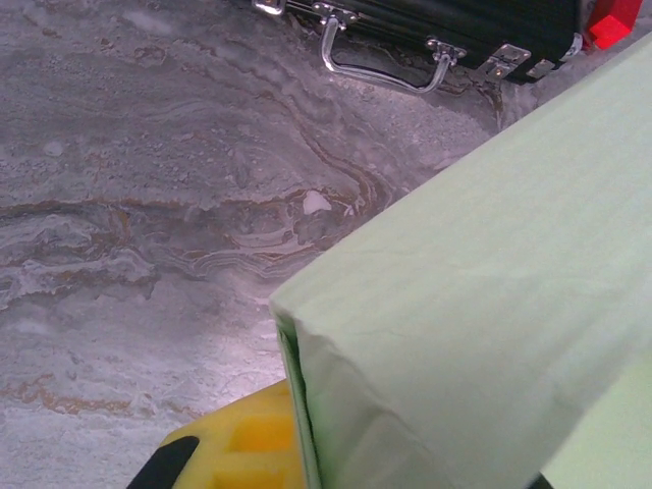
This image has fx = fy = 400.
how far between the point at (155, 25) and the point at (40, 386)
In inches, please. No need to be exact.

Around 10 in, point to point.

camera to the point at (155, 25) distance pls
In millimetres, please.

291 mm or so.

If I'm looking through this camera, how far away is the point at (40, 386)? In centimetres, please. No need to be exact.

It's 24 cm away.

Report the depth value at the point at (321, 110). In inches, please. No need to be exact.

12 in from the camera.

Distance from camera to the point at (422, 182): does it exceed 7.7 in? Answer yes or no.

Yes

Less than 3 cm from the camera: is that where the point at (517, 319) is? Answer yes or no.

No

